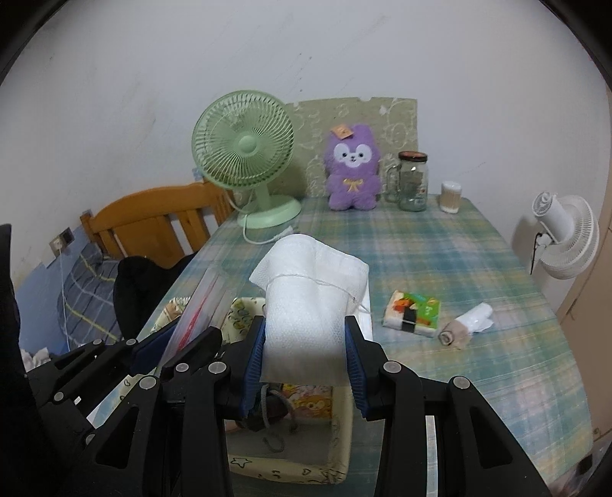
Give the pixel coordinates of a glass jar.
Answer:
[413,182]

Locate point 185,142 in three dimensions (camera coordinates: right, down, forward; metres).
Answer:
(-0.374, -0.382, 0.602)

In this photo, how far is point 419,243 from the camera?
0.421m

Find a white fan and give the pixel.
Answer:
(562, 237)

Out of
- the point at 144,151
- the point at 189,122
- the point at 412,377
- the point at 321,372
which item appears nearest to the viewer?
the point at 412,377

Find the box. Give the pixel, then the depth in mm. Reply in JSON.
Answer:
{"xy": [336, 432], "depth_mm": 119}

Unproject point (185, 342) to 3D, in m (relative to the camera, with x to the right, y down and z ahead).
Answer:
(-0.073, 0.049, 0.126)

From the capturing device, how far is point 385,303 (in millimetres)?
319

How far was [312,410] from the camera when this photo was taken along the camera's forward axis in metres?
0.188

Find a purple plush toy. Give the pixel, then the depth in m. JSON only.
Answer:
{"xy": [354, 168], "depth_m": 0.514}

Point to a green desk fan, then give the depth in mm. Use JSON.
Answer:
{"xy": [244, 153], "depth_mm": 412}

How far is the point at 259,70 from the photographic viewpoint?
0.460 metres

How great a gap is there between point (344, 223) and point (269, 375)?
0.456m

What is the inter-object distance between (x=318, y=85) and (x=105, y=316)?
1.029 metres

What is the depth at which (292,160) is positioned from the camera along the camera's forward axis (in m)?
0.619

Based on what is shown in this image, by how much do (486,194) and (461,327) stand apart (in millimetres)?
578

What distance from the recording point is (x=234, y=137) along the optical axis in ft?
1.295

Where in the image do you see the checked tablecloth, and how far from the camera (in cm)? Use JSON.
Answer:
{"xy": [459, 249], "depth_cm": 38.7}

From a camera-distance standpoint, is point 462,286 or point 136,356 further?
point 462,286

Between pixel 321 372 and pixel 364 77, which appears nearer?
pixel 321 372

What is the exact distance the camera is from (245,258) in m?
0.463

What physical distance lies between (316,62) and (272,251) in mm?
587

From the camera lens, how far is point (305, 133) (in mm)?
566
